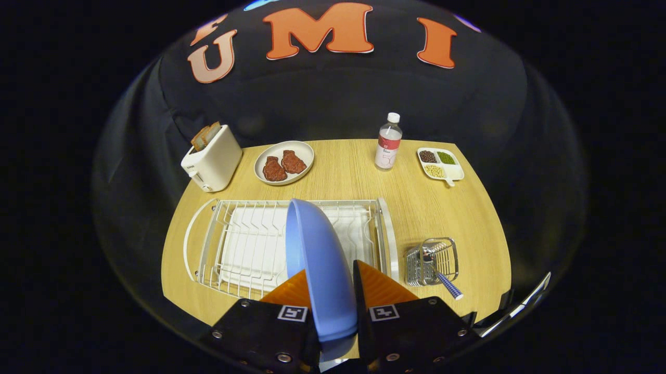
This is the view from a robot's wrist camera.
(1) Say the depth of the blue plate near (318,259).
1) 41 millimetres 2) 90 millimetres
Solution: 2) 90 millimetres
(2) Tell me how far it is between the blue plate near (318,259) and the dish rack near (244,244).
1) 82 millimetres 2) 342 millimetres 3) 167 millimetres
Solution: 2) 342 millimetres
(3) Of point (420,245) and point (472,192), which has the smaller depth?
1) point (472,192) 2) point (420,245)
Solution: 2) point (420,245)
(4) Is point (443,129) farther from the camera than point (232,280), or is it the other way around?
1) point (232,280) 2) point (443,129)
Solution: 2) point (443,129)
